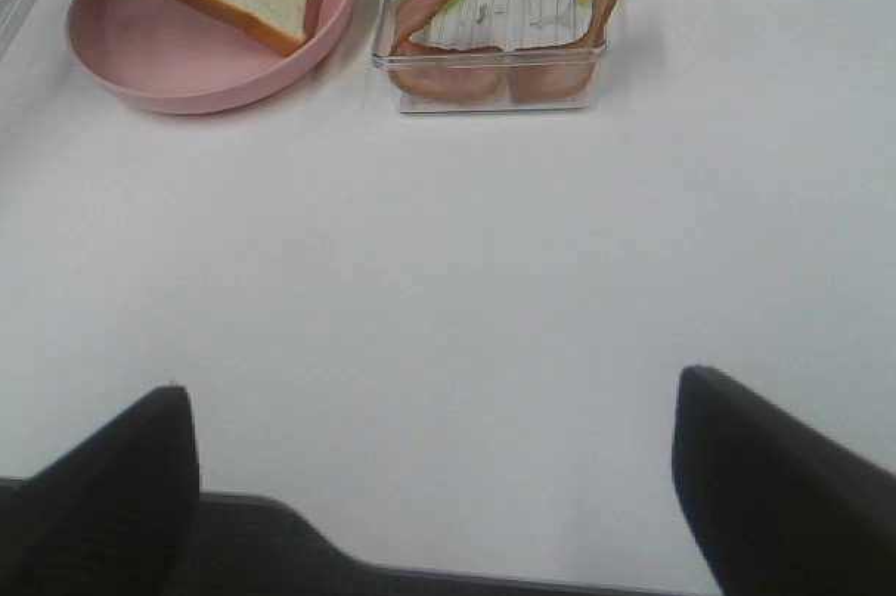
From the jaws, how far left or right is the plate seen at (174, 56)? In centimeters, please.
left by 16.1 centimetres
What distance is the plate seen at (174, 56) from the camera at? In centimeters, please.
50.7 centimetres
